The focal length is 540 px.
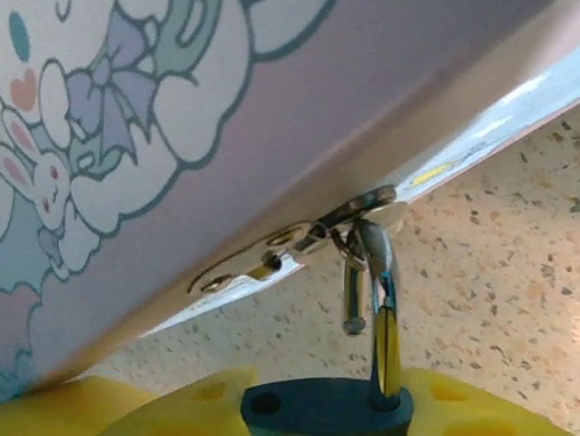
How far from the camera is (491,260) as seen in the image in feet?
0.433

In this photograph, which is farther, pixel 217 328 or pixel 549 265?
pixel 217 328

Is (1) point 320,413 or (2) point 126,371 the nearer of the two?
(1) point 320,413

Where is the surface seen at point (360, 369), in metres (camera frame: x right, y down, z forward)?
(0.023, 0.048, 0.171)

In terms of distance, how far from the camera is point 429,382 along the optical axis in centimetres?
8.3

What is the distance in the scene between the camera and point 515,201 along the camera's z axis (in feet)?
0.406

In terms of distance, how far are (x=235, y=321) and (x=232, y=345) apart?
0.012 metres

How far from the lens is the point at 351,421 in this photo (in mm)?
73

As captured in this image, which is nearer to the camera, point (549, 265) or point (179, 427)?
point (179, 427)

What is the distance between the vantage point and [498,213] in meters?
0.127

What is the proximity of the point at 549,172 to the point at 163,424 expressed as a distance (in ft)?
0.312

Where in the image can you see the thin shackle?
[381, 300]

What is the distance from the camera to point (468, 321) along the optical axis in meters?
0.141

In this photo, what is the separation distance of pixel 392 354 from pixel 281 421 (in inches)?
0.72

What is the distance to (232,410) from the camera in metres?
0.078

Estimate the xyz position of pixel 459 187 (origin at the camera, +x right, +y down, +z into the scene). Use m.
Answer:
(0.043, -0.008, 0.131)

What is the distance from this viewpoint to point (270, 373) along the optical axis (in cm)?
20.0

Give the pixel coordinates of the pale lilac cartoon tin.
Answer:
[231,47]

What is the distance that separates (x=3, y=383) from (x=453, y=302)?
10.7 cm

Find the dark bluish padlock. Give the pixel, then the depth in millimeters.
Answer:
(322,429), 71 millimeters
